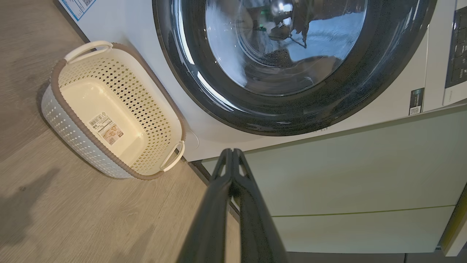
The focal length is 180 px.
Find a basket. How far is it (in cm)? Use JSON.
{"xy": [111, 111], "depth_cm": 49.6}
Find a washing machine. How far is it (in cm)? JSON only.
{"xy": [281, 71], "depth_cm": 40.8}
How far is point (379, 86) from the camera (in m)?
0.335
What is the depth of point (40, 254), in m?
0.308
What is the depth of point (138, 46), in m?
0.439
